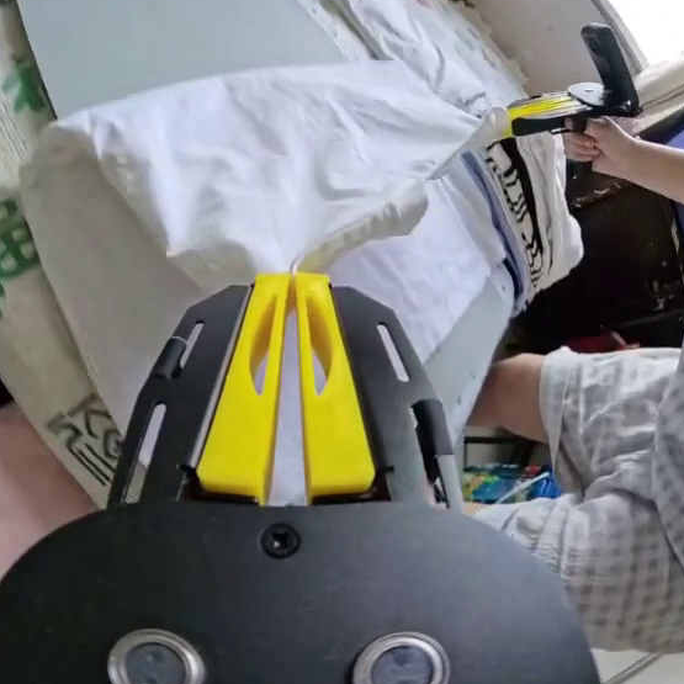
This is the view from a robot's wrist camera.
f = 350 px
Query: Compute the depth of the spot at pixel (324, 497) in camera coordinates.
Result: Looks like 69 millimetres.
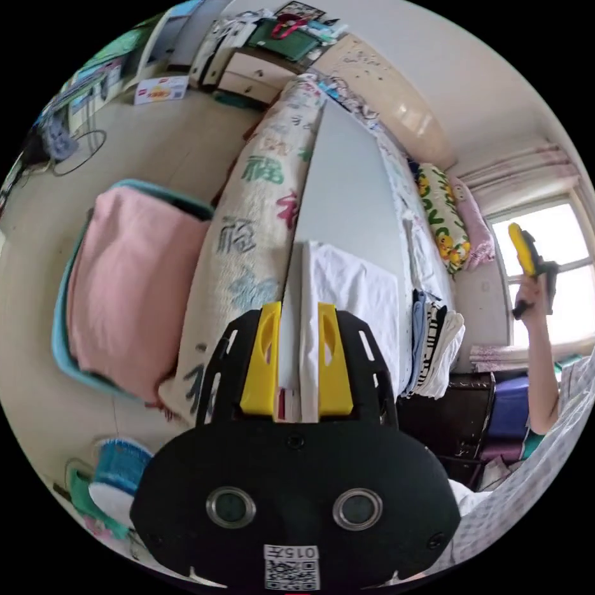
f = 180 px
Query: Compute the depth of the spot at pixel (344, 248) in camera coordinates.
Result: Looks like 456 millimetres.
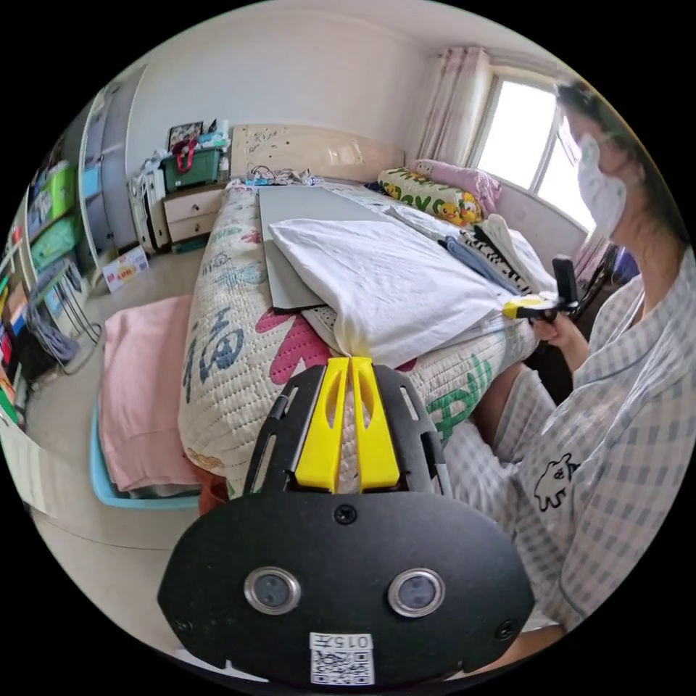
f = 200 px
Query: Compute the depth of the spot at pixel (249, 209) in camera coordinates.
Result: Looks like 709 millimetres.
